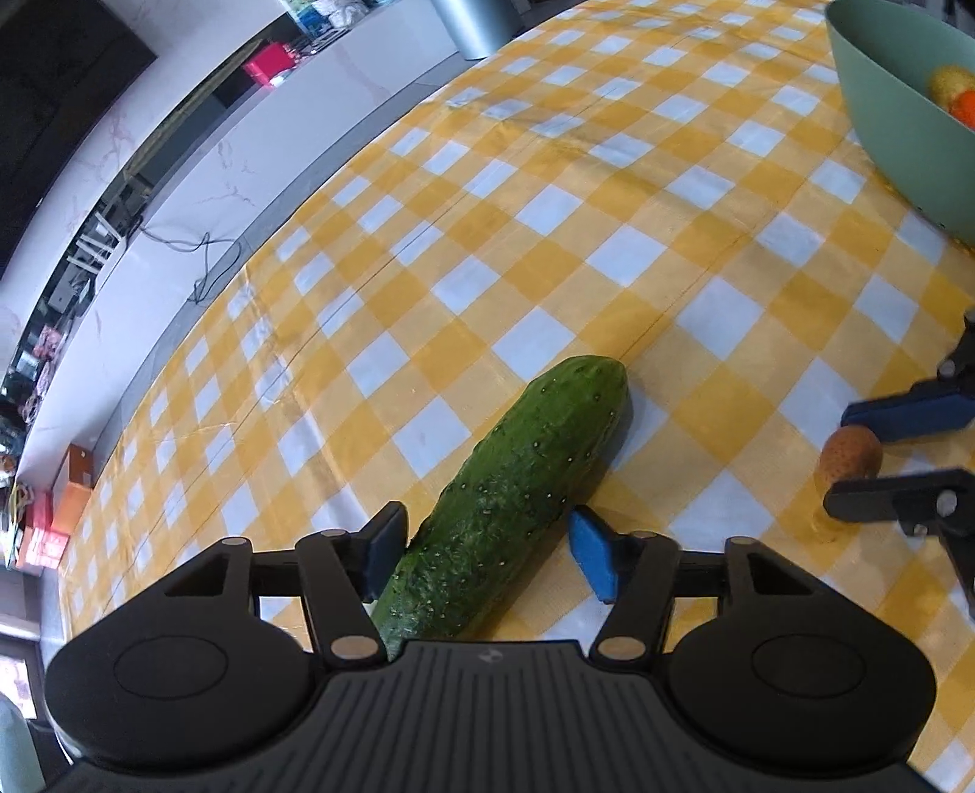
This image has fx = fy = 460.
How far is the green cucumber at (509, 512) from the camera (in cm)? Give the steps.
Actual span ≈ 3.5 cm
Opposite edges: (457, 474), (541, 536)
Apparent span = √((541 − 457)² + (536 − 474)²) = 104 px
Depth = focal length × actual span / apparent span = 460 × 3.5 / 104 = 15.5 cm
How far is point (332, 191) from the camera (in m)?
0.333
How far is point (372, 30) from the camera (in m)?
1.077
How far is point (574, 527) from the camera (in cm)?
14.0
